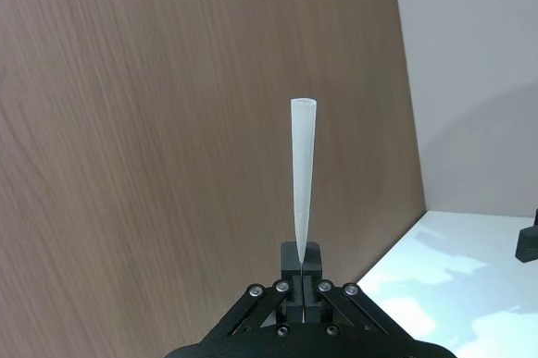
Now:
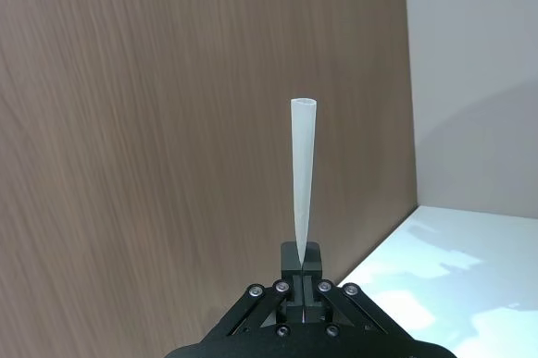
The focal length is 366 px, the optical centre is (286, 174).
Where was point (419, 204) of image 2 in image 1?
[427, 210]
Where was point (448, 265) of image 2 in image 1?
[453, 270]
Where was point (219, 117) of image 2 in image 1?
[219, 148]
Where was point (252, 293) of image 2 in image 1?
on the gripper
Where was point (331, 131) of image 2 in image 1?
[329, 149]
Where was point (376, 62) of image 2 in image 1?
[371, 77]
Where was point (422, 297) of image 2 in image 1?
[427, 303]
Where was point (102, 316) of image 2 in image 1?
[122, 336]
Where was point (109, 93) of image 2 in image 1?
[118, 139]
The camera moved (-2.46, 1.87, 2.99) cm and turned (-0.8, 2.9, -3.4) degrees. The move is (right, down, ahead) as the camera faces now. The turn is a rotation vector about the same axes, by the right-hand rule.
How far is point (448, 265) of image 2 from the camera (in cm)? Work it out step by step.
In image 1: (453, 270)
Lens distortion: small
With the camera's turn undone = (453, 270) rotated by (0.8, -2.9, 3.4) degrees = (425, 272)
Parallax in x = 425 - 448 = -23 px
Pixels from centre = 425 - 286 = 139 px
Depth = (focal length * move right - pixels from centre * move ahead) / parallax = (366 * (-2.46) - 139 * 2.99) / (-23) = (-900.36 - 415.61) / (-23) = -1315.97 / (-23) = 57.2 cm
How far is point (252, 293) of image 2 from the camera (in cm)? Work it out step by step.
In image 1: it moves with the camera, so can't triangulate
Depth ~ 15.6 cm
